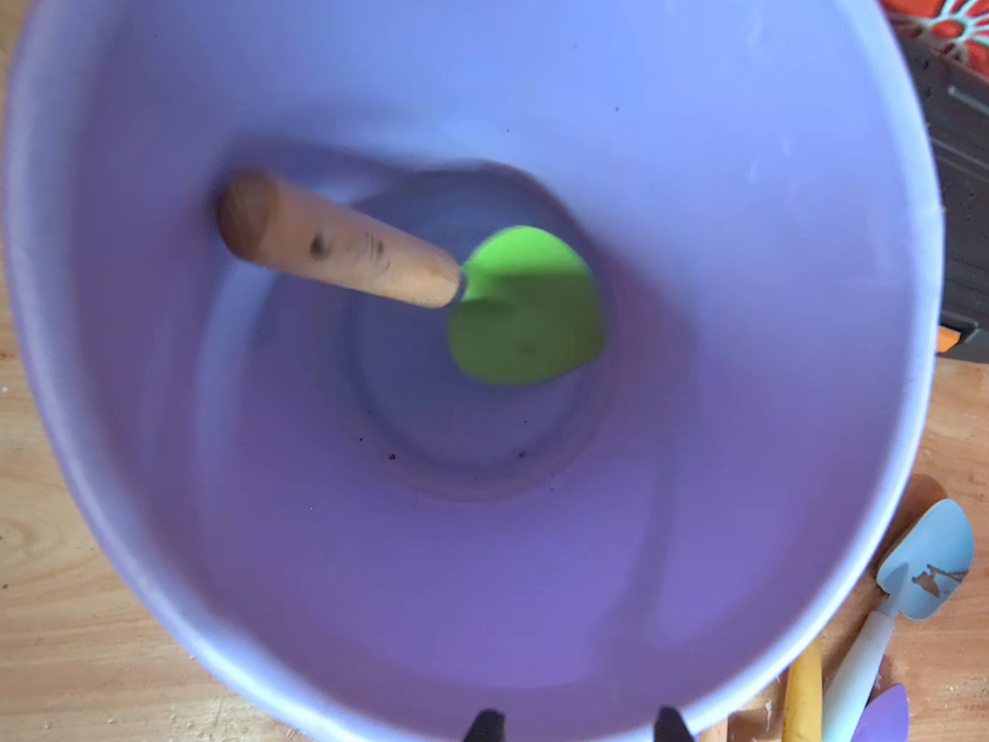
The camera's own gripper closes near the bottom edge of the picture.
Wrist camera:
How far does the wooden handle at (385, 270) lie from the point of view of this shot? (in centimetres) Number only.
15.2
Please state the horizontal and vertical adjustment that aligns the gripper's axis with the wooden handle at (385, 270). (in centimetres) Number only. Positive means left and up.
5.3, 5.9
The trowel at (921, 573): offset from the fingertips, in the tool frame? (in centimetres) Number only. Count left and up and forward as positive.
-27.3, -18.6, 26.0
